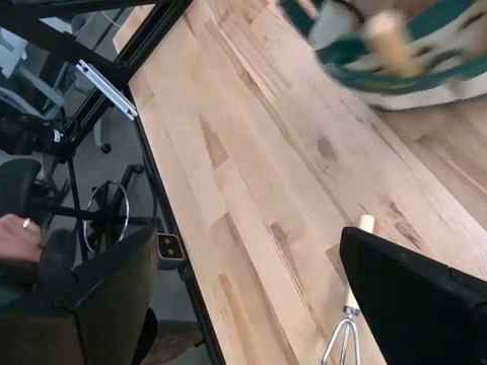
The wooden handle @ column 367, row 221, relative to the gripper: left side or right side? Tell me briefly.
Easy: right.
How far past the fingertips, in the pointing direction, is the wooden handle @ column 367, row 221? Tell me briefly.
Roughly 20.0cm.
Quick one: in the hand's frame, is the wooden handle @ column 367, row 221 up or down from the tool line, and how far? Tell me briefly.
Move 9.6cm down.
